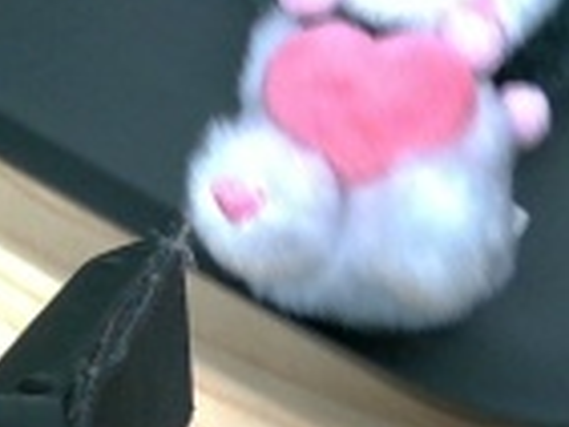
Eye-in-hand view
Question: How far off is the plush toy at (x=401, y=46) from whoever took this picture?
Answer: About 13.4 centimeters

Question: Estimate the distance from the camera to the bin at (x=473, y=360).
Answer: I can't find the bin in this picture.

